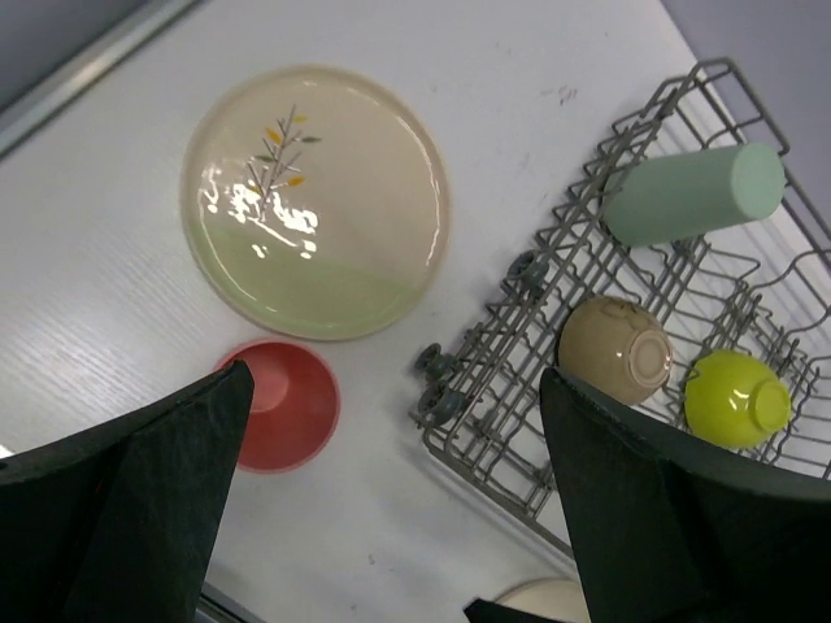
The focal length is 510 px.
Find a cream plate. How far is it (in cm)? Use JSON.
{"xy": [316, 201], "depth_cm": 39.4}
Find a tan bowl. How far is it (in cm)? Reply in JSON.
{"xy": [613, 348], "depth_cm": 44.1}
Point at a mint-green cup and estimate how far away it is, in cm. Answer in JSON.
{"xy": [695, 192], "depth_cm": 41.1}
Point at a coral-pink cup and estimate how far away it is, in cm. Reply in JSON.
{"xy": [277, 404], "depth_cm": 38.3}
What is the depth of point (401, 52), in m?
0.43
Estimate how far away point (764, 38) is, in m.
0.50
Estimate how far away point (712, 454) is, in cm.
8.4
